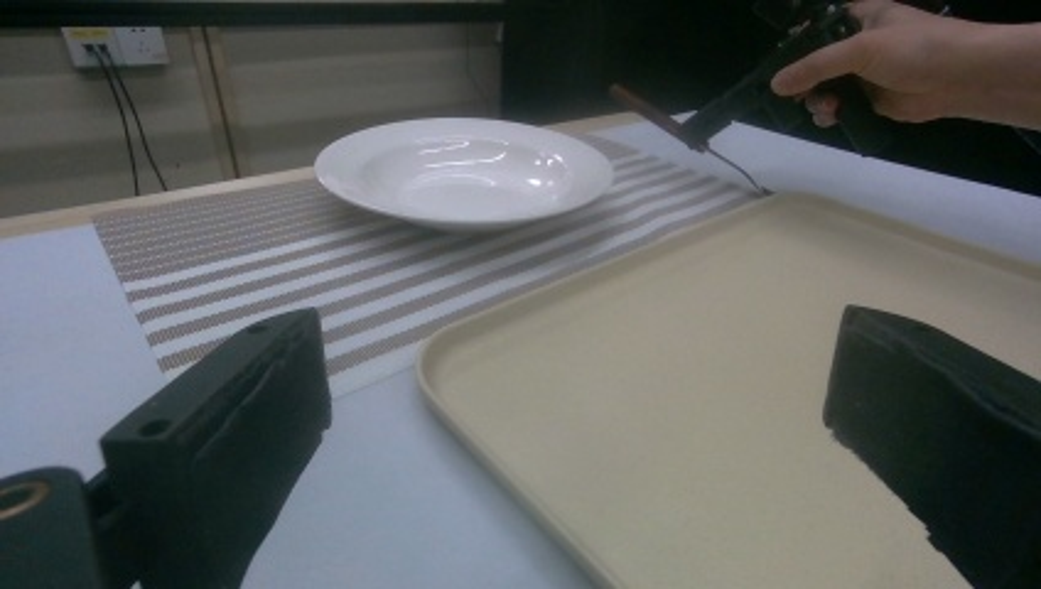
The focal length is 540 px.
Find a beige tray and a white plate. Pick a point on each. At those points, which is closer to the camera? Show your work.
Beige tray: pixel (737, 357), depth: about 26.4 cm
White plate: pixel (462, 168), depth: about 44.6 cm
Compare the depths: 26.4 < 44.6
Closer: beige tray
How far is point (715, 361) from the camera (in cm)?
26.1
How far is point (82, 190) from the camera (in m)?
1.170
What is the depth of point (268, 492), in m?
0.072
